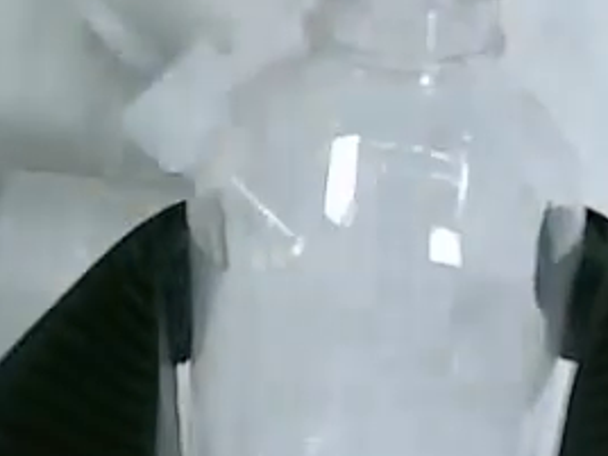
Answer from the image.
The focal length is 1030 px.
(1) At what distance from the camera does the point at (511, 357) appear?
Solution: That's 0.135 m.
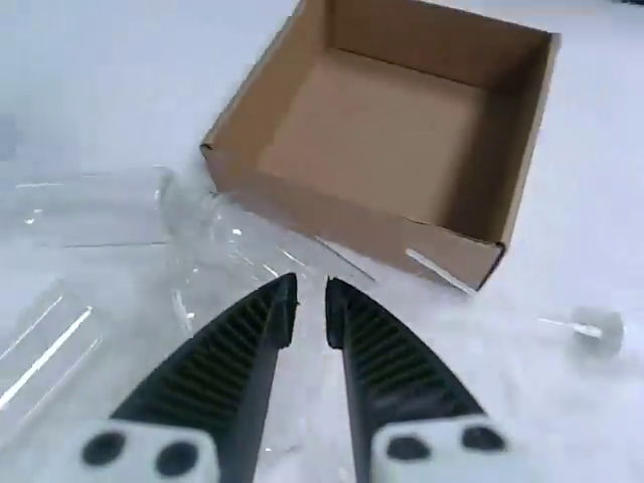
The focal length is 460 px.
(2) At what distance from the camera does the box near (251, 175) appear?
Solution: That's 0.281 m.
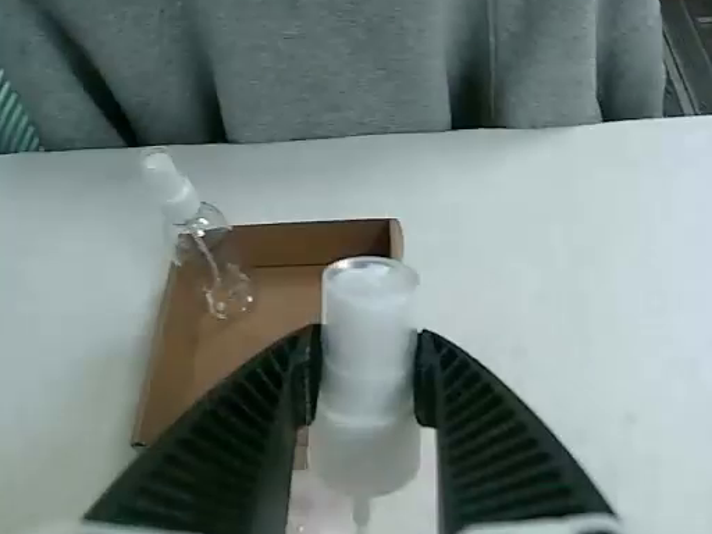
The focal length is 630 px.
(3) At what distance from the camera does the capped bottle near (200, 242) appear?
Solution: That's 0.401 m.
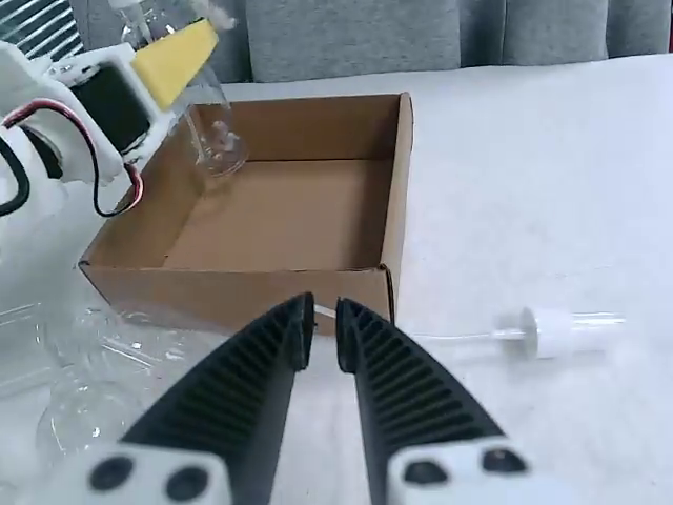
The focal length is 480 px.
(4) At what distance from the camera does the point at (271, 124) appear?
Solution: That's 0.328 m.
